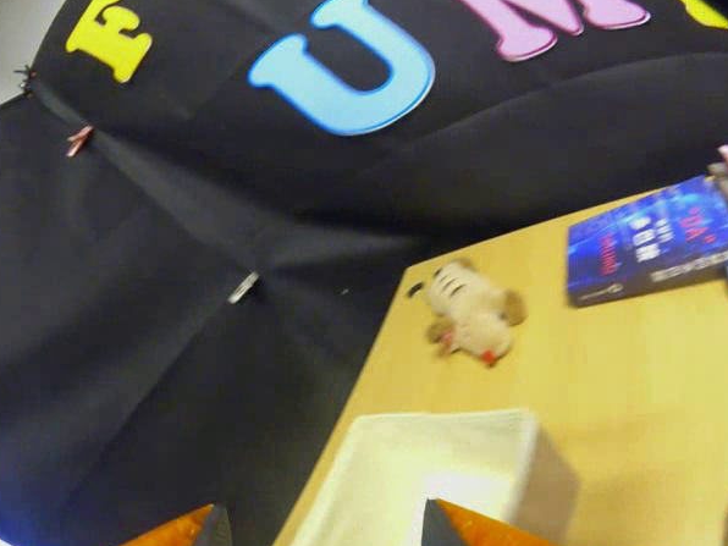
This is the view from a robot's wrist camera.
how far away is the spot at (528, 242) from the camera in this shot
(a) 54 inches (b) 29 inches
b
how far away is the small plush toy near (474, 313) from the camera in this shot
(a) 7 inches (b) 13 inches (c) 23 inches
c
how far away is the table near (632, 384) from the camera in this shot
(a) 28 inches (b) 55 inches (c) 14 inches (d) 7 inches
c
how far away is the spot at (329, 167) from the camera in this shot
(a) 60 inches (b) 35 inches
b
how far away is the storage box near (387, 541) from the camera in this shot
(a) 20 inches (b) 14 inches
b
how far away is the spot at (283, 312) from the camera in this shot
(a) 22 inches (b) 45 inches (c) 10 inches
b
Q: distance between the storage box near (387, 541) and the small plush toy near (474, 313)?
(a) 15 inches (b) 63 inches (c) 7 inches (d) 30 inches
a
